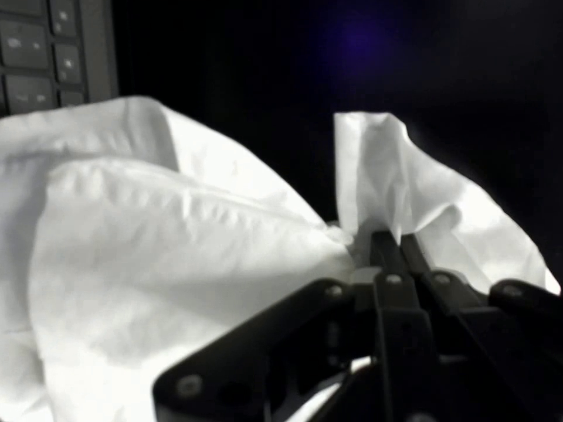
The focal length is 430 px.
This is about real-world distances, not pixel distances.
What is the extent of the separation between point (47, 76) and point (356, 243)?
140 mm

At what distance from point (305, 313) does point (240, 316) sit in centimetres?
5.8

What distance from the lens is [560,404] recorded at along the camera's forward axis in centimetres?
6.9

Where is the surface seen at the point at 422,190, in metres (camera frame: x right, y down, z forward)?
(0.054, -0.008, 0.160)

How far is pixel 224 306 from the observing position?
6.41 inches

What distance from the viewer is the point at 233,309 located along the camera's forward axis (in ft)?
0.533

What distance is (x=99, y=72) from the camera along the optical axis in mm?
194

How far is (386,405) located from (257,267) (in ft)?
0.321

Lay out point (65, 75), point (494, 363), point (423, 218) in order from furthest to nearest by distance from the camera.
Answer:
point (65, 75)
point (423, 218)
point (494, 363)

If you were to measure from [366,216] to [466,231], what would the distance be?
3.8cm

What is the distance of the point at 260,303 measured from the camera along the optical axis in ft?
0.532

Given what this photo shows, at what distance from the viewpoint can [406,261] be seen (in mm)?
140

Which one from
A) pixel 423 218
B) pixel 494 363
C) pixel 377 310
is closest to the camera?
pixel 494 363

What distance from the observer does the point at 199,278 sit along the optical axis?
16.5cm

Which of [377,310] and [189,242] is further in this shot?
[189,242]

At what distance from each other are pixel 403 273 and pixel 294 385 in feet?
0.156

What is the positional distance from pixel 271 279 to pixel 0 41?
0.436 ft

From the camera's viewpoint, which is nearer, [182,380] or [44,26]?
[182,380]

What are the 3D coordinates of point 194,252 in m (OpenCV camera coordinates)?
(-0.033, 0.016, 0.165)

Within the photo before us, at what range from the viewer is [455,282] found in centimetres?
12.3

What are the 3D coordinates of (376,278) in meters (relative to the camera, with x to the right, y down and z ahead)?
(0.029, 0.020, 0.128)

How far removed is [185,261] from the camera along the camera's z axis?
0.165m
